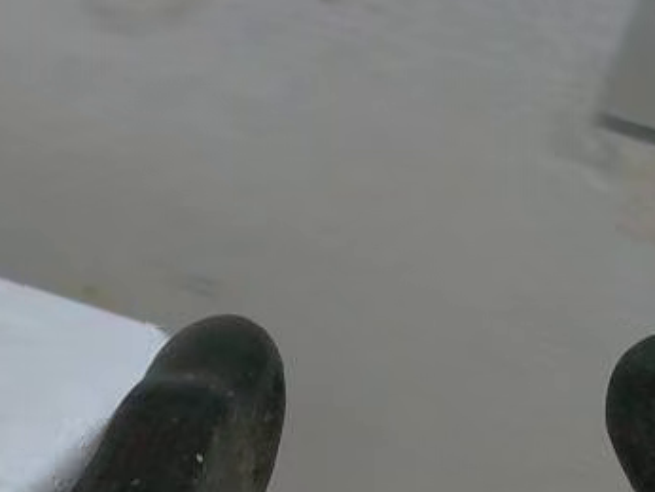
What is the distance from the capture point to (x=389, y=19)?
1.253 ft

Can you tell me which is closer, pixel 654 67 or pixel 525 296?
pixel 654 67

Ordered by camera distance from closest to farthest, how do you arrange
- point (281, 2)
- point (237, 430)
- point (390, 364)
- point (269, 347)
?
point (237, 430), point (269, 347), point (281, 2), point (390, 364)

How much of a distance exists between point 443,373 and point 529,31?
19.2 cm

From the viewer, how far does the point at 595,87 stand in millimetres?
363

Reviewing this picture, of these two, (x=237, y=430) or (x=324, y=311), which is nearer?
(x=237, y=430)

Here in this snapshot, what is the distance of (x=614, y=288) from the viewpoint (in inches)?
15.42

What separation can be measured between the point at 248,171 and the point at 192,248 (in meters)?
0.061

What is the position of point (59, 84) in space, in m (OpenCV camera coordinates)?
(-0.147, -0.089, 0.444)

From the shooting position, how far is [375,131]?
1.318ft

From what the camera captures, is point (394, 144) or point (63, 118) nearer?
point (394, 144)

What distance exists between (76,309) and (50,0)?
0.198 meters

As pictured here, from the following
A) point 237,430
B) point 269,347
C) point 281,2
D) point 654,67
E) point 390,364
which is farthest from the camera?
point 390,364

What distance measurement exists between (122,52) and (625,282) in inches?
11.57

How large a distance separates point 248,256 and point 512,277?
0.491 ft

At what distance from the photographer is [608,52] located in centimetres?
35.6

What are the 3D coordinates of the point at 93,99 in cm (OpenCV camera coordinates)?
(-12.8, -8.0, 44.1)

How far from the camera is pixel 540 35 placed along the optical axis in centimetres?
36.3

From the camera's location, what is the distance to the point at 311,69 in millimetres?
401

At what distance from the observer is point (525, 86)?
1.222 feet

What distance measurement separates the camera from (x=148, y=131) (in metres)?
0.438

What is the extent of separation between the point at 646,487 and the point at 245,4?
35.4cm

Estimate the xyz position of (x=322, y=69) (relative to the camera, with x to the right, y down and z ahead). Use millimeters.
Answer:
(-2, -90, 399)
